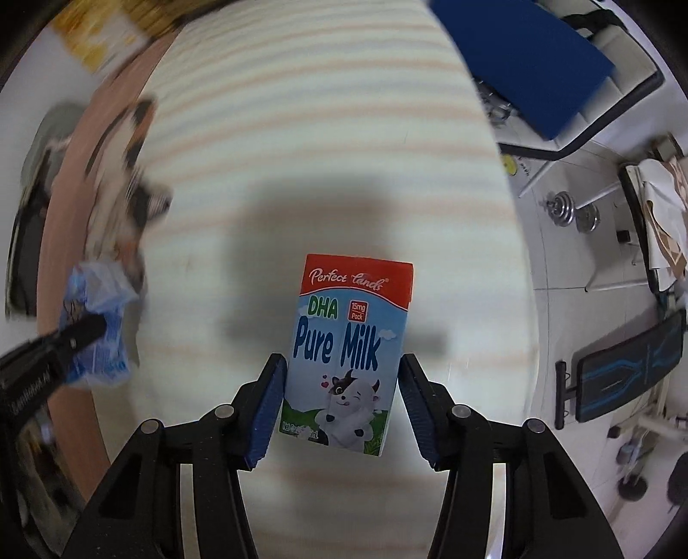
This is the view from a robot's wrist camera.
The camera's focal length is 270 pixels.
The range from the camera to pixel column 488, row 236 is 5.9 inches.
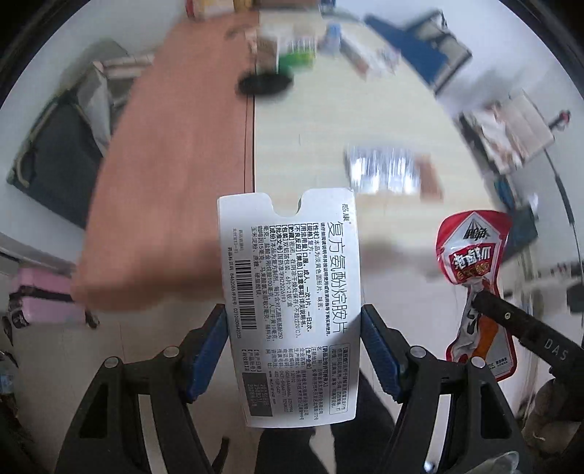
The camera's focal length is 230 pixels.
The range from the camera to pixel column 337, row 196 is 4.4 inches.
